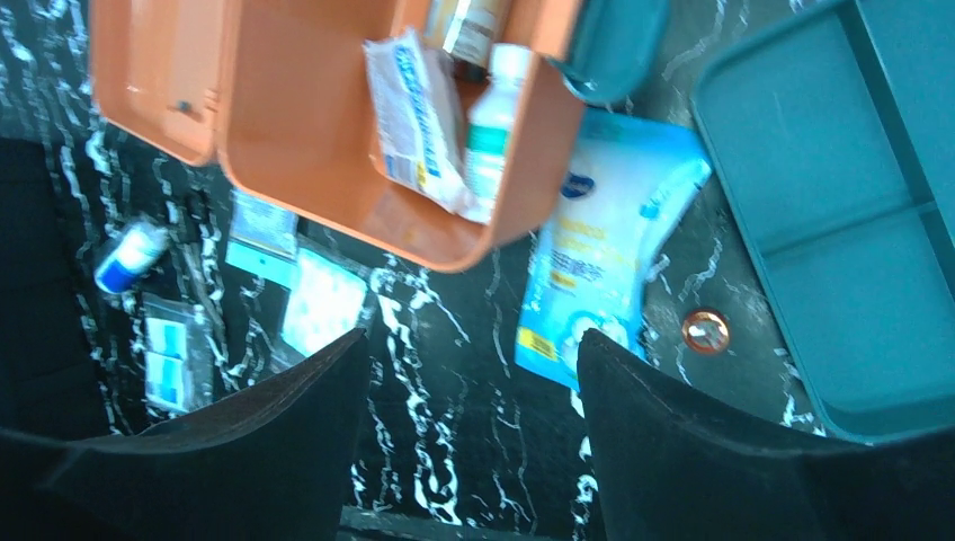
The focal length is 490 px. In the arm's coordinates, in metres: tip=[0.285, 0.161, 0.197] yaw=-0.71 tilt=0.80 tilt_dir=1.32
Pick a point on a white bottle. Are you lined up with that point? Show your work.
White bottle: pixel (490, 135)
Where the gripper would land, going straight down: (582, 264)
Error right in the image ≈ -0.049 m
Error up in the image ≈ 0.074 m
Image right, in the arm's axes = (cos(yaw), sin(yaw)) = (cos(-0.71), sin(-0.71)) = (0.758, -0.652)
Image up, in the arm's axes = (-sin(yaw), cos(yaw)) = (0.652, 0.758)
Move = error right × image right + error up × image up = -0.049 × (0.758, -0.652) + 0.074 × (0.652, 0.758) = (0.011, 0.088) m
New position = tip + move = (0.285, 0.161) + (0.011, 0.088) = (0.296, 0.249) m
Length of the move = √(0.011² + 0.088²) = 0.089 m
Lined up (within 0.02 m)? 0.089 ≥ 0.02, so no
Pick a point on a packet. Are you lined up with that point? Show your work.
Packet: pixel (411, 113)
Where the gripper would land, going straight down: (582, 264)
Error right in the image ≈ -0.090 m
Error up in the image ≈ 0.086 m
Image right, in the arm's axes = (cos(yaw), sin(yaw)) = (cos(-0.71), sin(-0.71)) = (0.758, -0.652)
Image up, in the arm's axes = (-sin(yaw), cos(yaw)) = (0.652, 0.758)
Move = error right × image right + error up × image up = -0.090 × (0.758, -0.652) + 0.086 × (0.652, 0.758) = (-0.012, 0.124) m
New position = tip + move = (0.285, 0.161) + (-0.012, 0.124) = (0.273, 0.285) m
Length of the move = √((-0.012)² + 0.124²) = 0.125 m
Lined up (within 0.02 m)? 0.125 ≥ 0.02, so no
